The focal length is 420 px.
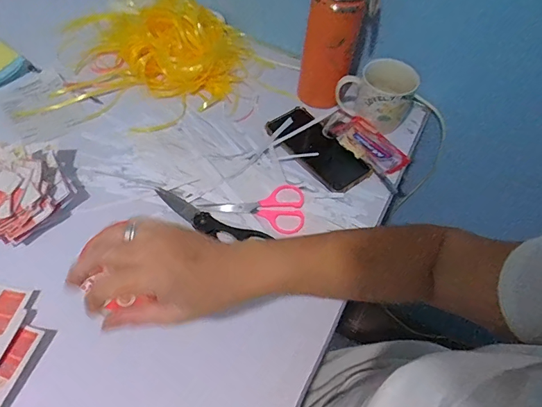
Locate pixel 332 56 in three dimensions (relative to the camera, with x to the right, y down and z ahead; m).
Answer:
(0.092, -0.221, 0.629)

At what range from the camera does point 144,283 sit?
1.026 feet

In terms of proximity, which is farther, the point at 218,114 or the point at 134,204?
the point at 218,114

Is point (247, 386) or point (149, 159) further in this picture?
point (149, 159)

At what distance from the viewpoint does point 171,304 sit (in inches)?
12.81

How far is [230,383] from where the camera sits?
18.04 inches

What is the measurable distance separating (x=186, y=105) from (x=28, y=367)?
1.397 ft

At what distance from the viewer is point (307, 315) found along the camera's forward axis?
0.472 metres

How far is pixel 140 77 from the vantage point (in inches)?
27.02

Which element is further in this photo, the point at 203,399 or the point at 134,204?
the point at 134,204

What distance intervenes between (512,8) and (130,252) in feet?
1.345

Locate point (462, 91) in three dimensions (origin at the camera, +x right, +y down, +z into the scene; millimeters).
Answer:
(293, -172, 641)

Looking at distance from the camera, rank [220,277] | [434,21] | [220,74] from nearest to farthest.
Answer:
1. [220,277]
2. [434,21]
3. [220,74]

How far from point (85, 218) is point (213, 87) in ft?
0.994

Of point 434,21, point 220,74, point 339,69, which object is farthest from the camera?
point 220,74

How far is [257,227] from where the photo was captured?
1.820 feet

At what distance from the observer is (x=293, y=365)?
0.463 metres

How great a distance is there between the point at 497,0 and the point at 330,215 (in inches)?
11.90

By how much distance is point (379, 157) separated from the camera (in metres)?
0.626

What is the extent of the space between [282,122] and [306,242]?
0.314 metres

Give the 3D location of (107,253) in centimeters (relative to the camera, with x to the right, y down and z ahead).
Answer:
(-12.5, 3.8, 32.0)

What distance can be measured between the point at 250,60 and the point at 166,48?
15.3 cm

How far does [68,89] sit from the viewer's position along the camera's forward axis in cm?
66.9
